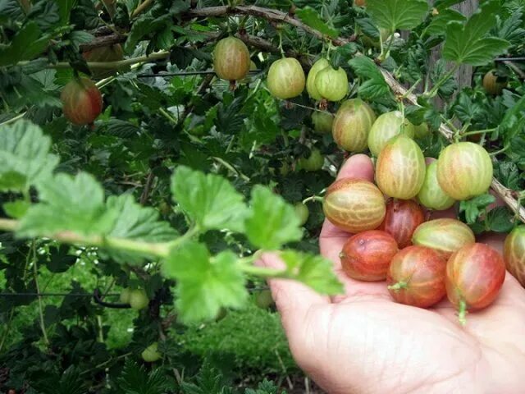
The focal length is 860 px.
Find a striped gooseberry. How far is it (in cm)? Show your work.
Location: (474, 277)
Endpoints: (459, 321), (486, 245)
Size in the image = √((486 − 459)² + (321 − 245)²) = 81 px
Physical size ≈ 2.9 cm
Distance = focal length × physical size / size in the image = 860 × 2.9 / 81 = 30.8 cm
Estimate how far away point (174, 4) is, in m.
0.33
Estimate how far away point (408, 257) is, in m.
0.32
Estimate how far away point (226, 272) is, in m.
0.20
